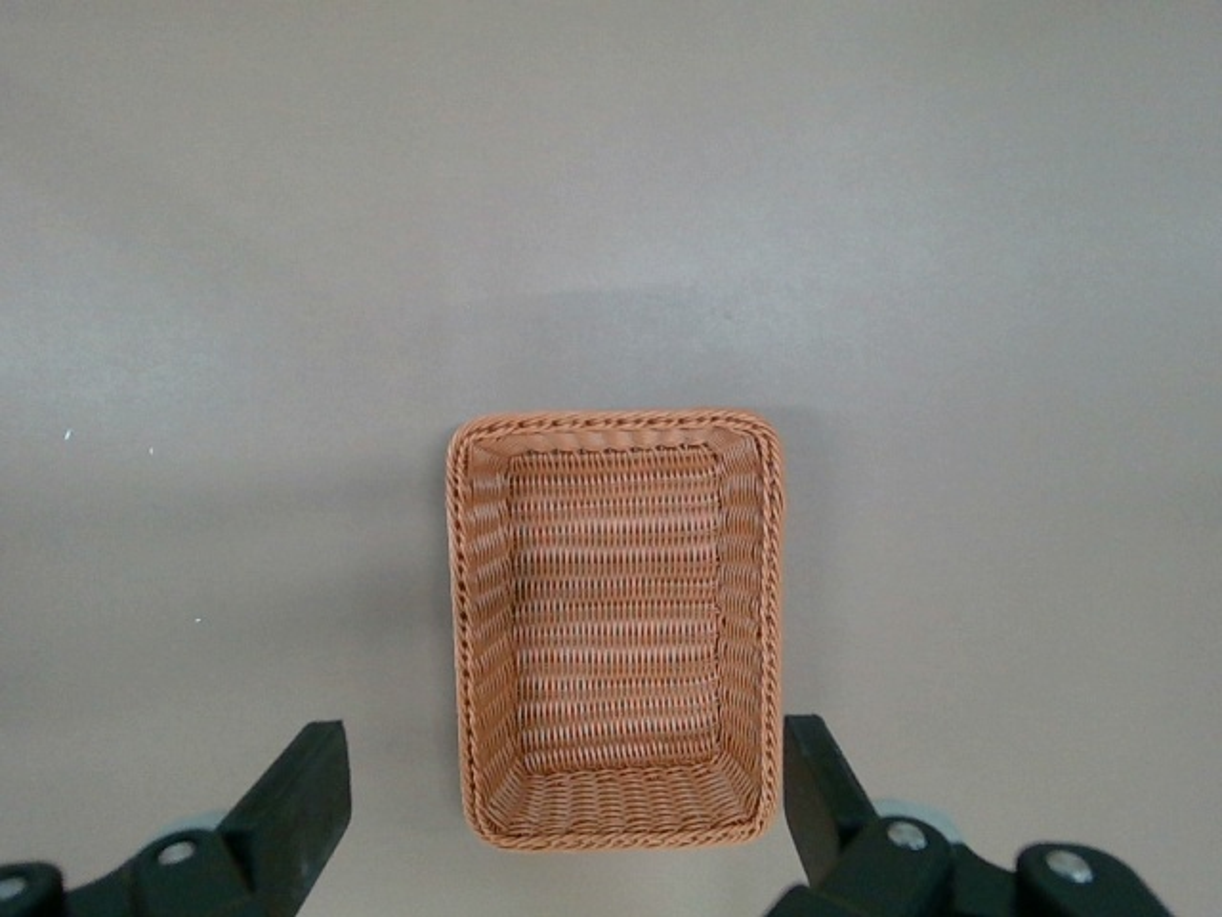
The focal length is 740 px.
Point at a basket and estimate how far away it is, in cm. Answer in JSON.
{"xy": [617, 535], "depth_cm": 59.7}
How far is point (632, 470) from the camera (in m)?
0.590
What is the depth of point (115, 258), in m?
0.572
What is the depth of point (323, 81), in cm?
55.5
